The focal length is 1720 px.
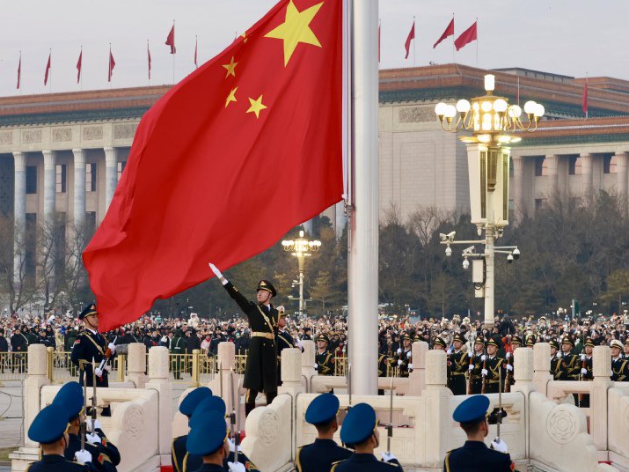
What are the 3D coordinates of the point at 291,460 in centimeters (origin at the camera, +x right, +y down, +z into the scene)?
(-22, 216, 1664)

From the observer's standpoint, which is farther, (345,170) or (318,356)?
(318,356)

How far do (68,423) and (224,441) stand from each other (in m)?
0.96

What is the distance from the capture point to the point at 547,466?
1731cm

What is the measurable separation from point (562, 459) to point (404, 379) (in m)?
3.70

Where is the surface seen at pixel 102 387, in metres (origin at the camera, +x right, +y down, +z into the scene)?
(-2.28, 1.63, 18.54)

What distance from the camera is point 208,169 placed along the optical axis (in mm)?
15192

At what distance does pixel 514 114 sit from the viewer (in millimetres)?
28113

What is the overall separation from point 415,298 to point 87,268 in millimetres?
62287

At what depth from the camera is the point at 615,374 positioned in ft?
83.3

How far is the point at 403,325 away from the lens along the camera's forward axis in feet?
164

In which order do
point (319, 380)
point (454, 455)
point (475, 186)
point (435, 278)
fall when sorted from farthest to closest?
point (435, 278) > point (475, 186) > point (319, 380) > point (454, 455)

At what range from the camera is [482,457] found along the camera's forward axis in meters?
10.8

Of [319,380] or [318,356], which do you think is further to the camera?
[318,356]

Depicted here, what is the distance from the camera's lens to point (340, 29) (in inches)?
617

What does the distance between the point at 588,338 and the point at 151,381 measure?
2064 cm

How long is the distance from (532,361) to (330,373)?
7.87 m

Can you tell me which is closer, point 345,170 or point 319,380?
point 345,170

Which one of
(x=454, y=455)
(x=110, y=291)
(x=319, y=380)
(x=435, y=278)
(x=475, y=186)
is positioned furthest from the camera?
(x=435, y=278)

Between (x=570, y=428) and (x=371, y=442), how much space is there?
7404mm

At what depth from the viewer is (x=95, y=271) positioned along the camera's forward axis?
14.6 metres

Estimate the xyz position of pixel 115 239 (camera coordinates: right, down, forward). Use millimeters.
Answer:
(-1691, 26, 14631)

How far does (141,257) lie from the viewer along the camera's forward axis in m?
14.8
